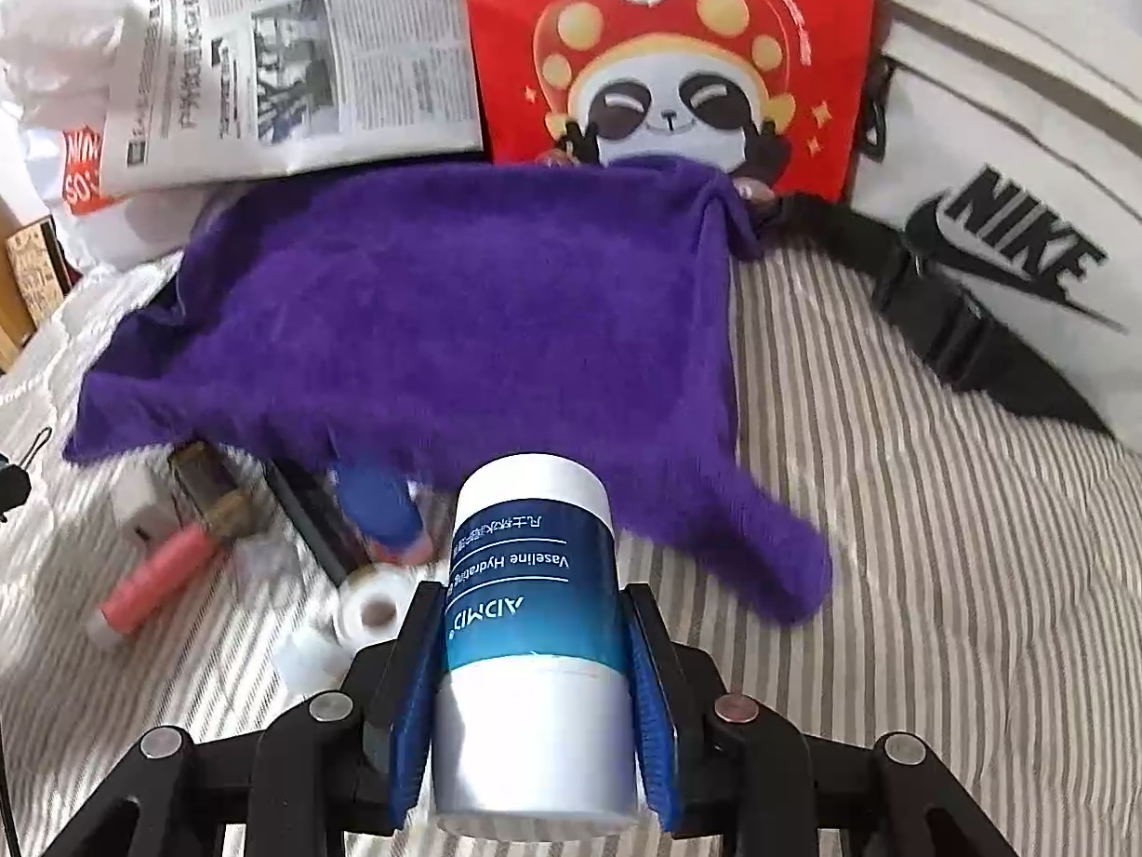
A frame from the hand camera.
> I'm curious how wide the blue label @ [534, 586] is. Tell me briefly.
Close to 0.031 metres.
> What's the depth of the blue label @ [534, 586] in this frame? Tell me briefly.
0.096 metres from the camera.
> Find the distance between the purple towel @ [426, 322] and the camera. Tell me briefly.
Roughly 0.281 metres.
